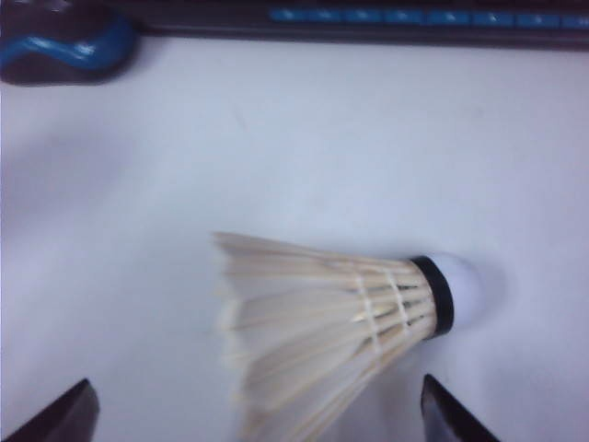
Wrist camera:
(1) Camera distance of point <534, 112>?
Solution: Around 20.0 centimeters.
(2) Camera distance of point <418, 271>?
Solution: Around 14.8 centimeters.
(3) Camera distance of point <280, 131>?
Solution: Around 21.5 centimeters.
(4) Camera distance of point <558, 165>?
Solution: Around 18.1 centimeters.
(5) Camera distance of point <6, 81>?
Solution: Around 25.7 centimeters.
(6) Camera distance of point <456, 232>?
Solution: Around 16.8 centimeters.
